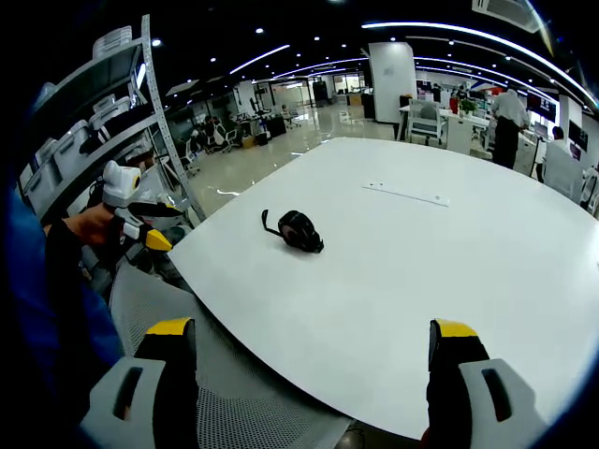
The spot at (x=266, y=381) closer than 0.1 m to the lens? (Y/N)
N

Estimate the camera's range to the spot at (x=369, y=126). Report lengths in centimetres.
It's roughly 457 cm from the lens.

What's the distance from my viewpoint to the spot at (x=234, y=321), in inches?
Roughly 13 in.

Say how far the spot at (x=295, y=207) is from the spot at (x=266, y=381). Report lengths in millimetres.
Roughly 485 mm.

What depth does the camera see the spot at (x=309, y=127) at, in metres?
It's 5.27 m away.

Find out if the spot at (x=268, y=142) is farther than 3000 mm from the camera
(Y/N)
Y

